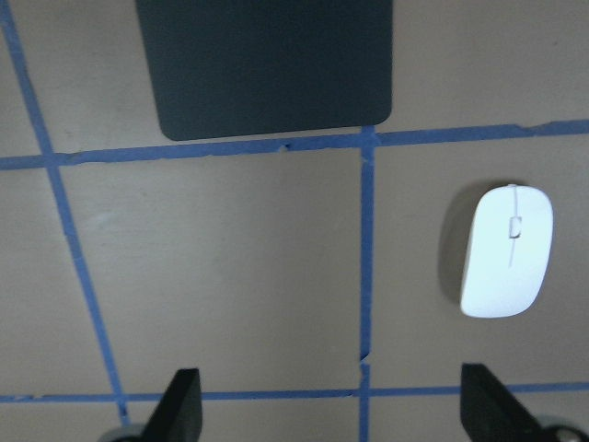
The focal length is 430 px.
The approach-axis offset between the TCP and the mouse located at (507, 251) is 0.156 m.
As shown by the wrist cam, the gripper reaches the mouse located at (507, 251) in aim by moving up.
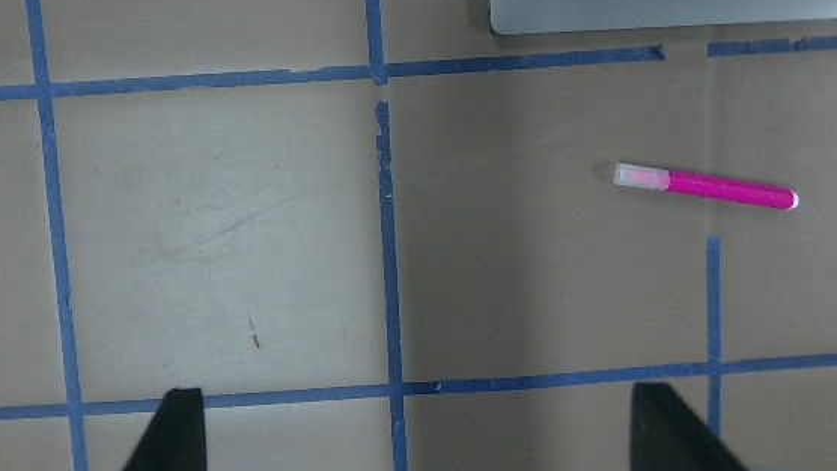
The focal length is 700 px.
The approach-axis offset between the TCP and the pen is 0.337 m.
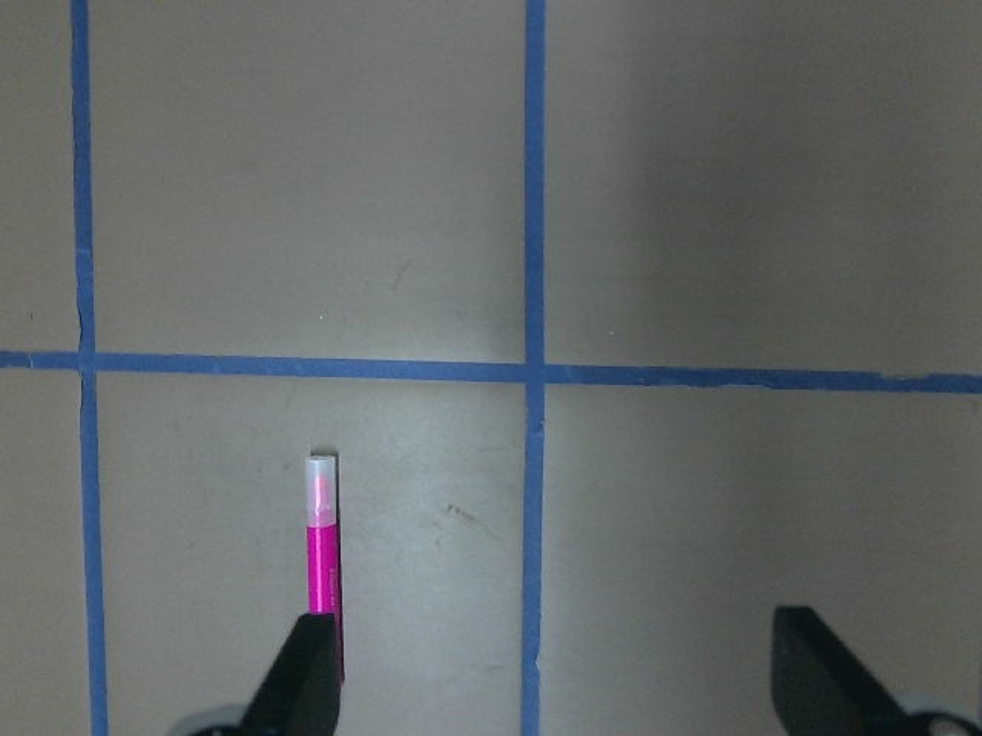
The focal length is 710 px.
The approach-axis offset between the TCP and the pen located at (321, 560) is 0.194 m.
